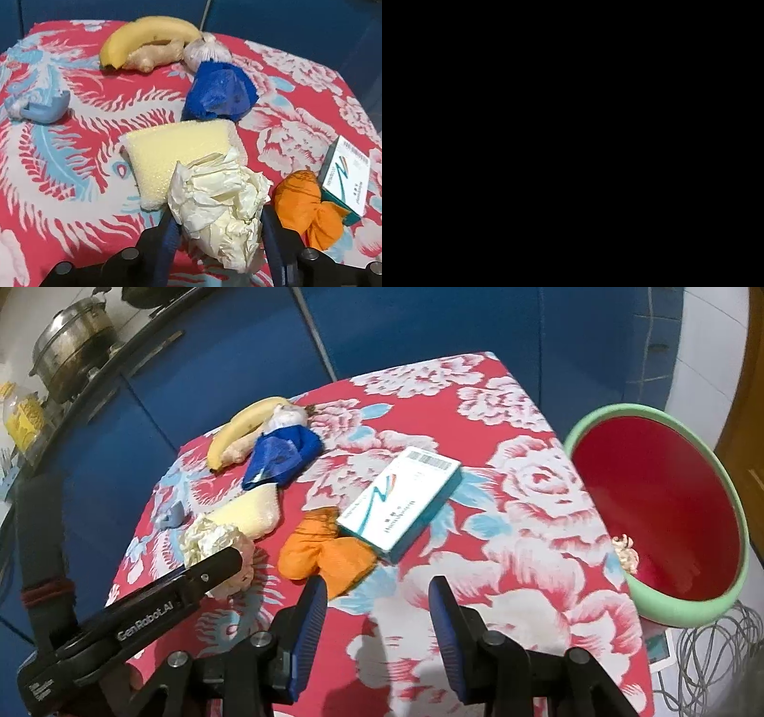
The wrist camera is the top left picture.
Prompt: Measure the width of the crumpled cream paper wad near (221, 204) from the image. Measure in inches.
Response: 1.8

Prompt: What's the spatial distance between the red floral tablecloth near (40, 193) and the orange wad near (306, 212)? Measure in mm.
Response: 189

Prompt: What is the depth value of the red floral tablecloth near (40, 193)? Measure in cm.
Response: 12.3

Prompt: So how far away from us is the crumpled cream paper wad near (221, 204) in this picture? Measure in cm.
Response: 10.2

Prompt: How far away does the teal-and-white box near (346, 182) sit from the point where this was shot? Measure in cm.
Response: 18.8

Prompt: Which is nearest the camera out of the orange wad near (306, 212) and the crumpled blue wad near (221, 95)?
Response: orange wad

